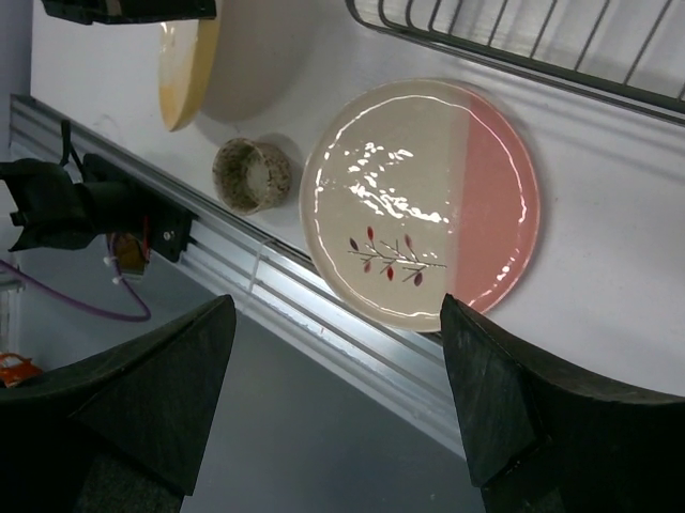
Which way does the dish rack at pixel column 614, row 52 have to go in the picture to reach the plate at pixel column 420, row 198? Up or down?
Down
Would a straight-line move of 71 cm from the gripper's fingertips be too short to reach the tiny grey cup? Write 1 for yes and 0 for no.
0
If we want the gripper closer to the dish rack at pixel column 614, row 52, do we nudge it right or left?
Right
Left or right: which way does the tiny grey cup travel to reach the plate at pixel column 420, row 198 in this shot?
Right
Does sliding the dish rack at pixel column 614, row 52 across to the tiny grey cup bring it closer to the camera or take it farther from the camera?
Farther
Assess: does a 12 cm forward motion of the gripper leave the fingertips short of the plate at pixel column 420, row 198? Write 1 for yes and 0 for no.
1
